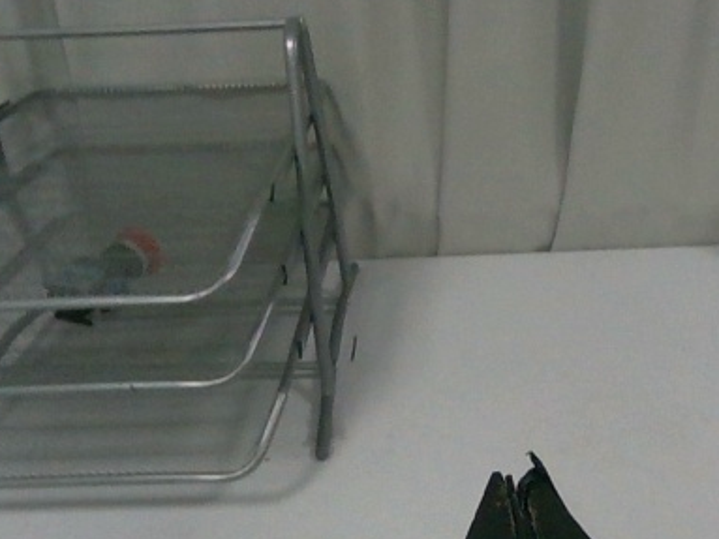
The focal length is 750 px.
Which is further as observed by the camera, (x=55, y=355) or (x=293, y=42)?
(x=55, y=355)

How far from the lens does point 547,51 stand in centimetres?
64.0

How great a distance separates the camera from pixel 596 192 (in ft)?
2.300

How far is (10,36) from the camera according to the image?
550 millimetres

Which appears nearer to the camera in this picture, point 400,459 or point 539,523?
point 539,523

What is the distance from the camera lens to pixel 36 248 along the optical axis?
503 mm

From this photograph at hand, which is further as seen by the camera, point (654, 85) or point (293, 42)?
point (654, 85)

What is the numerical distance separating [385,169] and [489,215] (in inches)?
4.33

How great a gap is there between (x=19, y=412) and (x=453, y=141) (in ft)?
1.391

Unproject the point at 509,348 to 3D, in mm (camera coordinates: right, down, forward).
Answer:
(124, 65, 607)

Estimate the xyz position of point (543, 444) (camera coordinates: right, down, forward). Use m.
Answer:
(0.128, 0.121, 0.505)

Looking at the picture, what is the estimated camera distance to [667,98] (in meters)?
0.653

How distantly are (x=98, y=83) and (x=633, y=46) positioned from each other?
46.0 cm

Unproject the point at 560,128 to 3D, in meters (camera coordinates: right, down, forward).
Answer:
(0.184, -0.129, 0.679)

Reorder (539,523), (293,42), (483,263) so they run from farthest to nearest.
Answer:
(483,263) → (293,42) → (539,523)

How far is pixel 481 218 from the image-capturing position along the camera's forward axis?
727 mm

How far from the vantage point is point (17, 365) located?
2.091 feet

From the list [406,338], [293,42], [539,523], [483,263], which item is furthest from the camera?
[483,263]

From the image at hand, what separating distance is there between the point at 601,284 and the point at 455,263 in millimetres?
144

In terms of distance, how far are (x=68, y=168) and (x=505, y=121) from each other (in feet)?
1.223

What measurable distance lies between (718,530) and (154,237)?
394mm

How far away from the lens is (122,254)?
472 millimetres

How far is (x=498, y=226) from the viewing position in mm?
732
